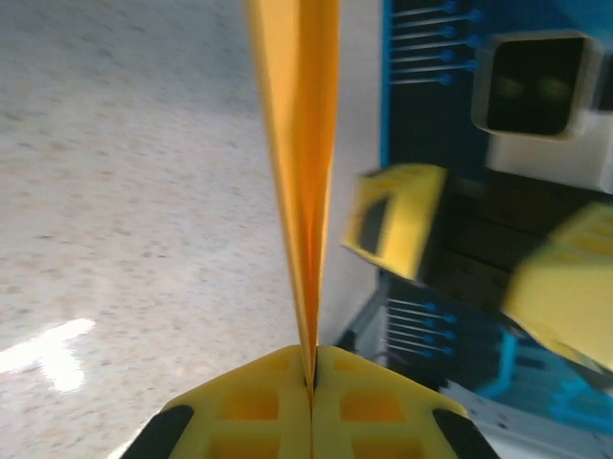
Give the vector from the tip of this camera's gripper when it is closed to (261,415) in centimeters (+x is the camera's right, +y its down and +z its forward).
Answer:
(-1.0, 0.2, -2.1)

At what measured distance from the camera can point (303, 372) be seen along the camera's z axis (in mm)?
75

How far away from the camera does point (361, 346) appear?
63.9 cm

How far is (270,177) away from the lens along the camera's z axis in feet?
1.13

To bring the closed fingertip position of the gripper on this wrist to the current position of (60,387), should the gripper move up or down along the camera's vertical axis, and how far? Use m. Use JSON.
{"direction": "down", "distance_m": 0.047}

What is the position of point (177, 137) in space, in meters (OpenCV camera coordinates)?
(-0.084, -0.060, 0.241)

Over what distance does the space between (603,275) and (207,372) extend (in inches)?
10.50

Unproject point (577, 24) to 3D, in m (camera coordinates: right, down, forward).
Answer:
(0.394, -0.299, 0.539)

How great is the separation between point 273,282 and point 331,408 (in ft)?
1.01

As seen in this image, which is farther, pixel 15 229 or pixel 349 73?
pixel 349 73

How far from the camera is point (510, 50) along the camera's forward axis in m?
0.16

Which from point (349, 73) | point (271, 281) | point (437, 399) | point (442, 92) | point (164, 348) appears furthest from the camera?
point (442, 92)

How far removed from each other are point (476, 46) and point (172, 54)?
542 millimetres

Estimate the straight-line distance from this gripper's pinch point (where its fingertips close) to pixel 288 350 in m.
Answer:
0.01

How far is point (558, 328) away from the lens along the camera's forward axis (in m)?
0.10

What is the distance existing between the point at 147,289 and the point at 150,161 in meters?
0.08

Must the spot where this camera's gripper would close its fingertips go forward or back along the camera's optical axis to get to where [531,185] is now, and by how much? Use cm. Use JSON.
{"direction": "forward", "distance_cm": 7.4}

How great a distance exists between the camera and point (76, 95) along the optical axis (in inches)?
7.13

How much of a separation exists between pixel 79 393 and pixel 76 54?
17.5cm

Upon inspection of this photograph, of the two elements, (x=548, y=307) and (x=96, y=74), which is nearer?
(x=548, y=307)

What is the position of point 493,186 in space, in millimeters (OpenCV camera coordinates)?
(90, -20, 178)

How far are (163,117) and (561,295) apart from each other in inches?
8.71

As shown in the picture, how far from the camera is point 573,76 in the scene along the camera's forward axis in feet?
0.48

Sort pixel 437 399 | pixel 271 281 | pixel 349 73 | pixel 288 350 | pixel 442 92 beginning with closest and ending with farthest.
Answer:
pixel 437 399 → pixel 288 350 → pixel 271 281 → pixel 349 73 → pixel 442 92

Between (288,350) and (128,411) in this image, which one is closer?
(288,350)

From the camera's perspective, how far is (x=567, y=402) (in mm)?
675

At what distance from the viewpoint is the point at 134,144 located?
213 mm
